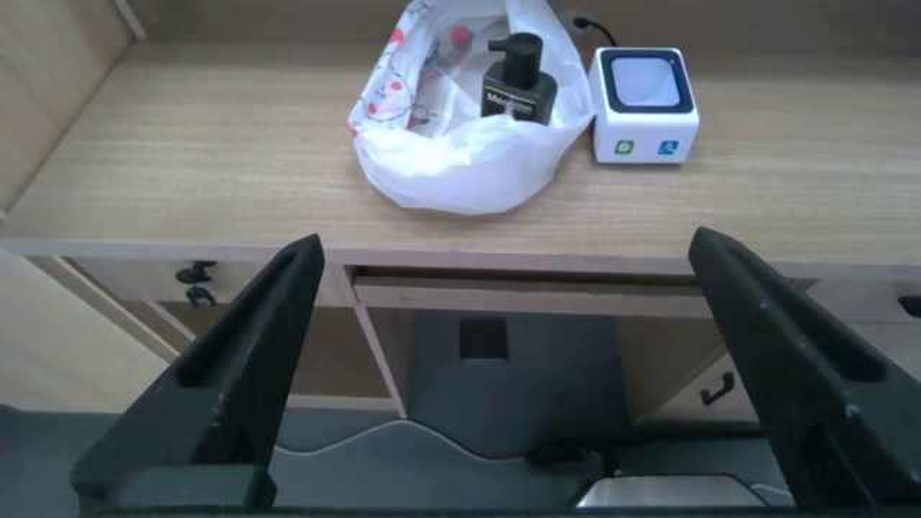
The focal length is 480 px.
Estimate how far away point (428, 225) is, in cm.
46.0
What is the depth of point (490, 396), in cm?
110.4
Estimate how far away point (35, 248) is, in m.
0.460
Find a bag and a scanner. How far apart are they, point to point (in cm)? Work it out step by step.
Bag: at (461, 130), depth ≈ 41.8 cm
Scanner: at (646, 105), depth ≈ 47.3 cm
Gap in the image plane ≈ 18.9 cm
Depth gap = 47.3 - 41.8 = 5.5 cm
Total distance = sqrt(gap in the image plane^2 + depth gap^2) = sqrt(18.9^2 + 5.5^2) = 19.7 cm
